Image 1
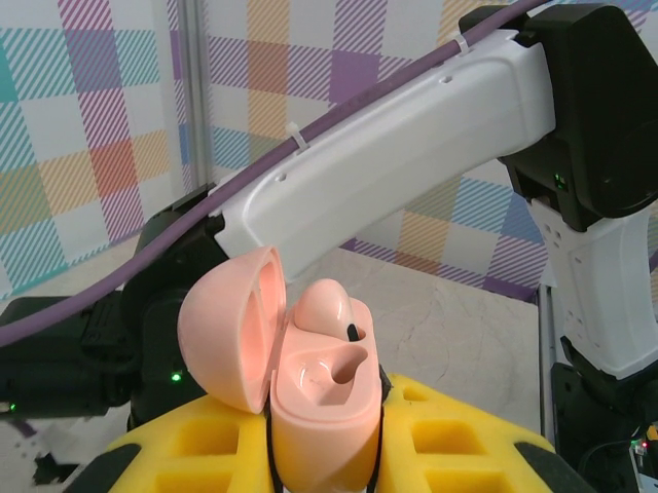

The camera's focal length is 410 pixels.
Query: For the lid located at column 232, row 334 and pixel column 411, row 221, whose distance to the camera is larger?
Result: pixel column 411, row 221
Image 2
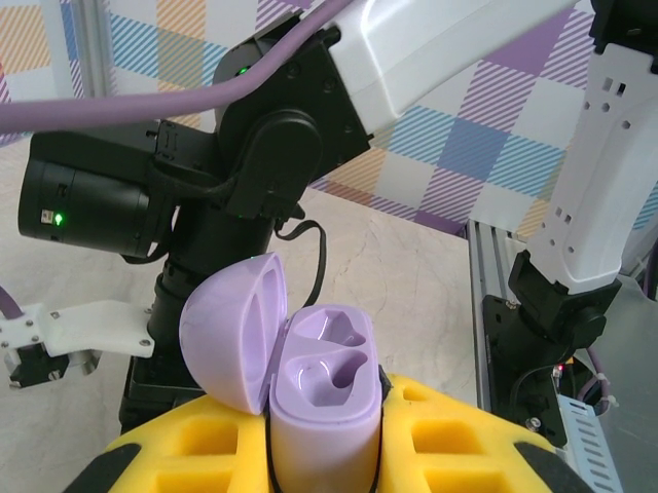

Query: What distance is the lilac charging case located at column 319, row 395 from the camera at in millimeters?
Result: 74 mm
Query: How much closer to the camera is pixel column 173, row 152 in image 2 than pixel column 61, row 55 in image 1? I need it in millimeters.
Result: 394 mm
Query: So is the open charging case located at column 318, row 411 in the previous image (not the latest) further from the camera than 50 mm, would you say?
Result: yes
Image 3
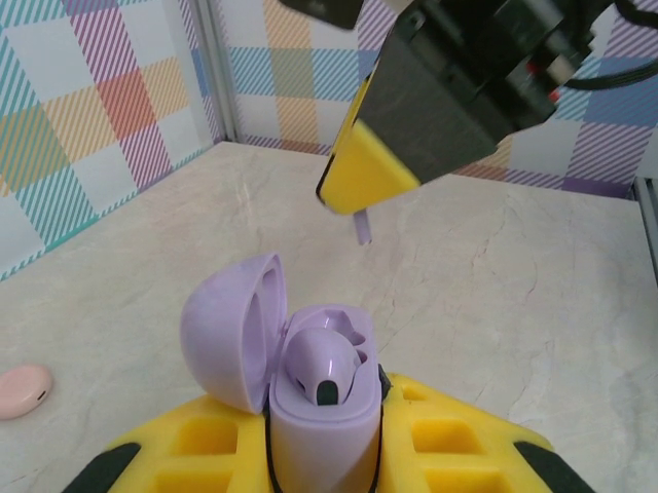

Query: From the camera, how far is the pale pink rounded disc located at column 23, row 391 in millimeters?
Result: 351 mm
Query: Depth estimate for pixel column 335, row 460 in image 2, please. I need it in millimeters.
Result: 65 mm
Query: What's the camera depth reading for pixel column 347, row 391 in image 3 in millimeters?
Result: 68 mm
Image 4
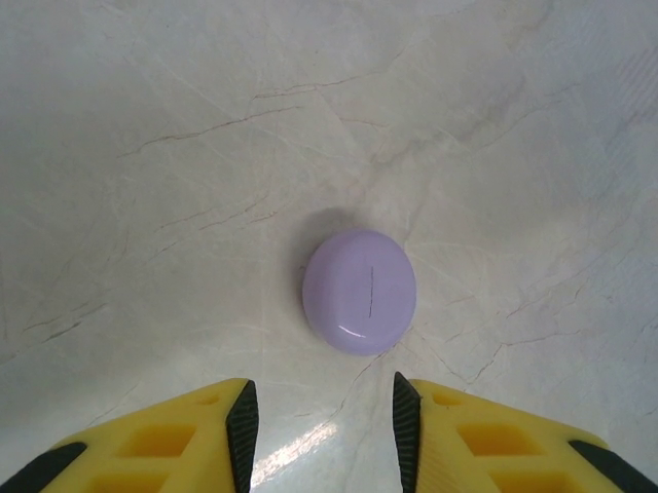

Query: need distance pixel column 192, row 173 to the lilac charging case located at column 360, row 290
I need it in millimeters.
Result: 73 mm
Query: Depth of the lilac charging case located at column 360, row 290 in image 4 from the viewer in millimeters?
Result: 149 mm
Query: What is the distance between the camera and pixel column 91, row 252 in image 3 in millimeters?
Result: 539 mm
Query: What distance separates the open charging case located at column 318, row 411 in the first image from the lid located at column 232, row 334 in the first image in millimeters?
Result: 19 mm
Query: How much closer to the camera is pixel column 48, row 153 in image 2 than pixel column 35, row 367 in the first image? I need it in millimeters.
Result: 40 mm
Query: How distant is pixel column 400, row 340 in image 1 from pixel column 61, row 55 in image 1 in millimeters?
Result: 647 mm
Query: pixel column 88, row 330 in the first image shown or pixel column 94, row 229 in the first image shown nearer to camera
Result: pixel column 88, row 330 in the first image shown
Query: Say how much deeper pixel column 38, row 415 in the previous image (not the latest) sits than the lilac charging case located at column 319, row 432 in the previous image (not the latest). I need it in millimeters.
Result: 285 mm
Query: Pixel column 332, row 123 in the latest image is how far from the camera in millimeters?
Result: 172 mm
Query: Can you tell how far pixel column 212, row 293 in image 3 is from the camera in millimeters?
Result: 71 mm
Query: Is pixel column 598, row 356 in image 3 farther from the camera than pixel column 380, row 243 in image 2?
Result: no
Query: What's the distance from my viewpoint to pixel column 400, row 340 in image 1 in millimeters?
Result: 566 mm
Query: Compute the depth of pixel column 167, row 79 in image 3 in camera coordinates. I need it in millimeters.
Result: 712 mm
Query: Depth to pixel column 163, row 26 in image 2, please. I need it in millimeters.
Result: 688 mm
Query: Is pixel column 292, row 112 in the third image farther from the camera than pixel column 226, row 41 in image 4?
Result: yes
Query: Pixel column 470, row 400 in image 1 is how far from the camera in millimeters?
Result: 483 mm
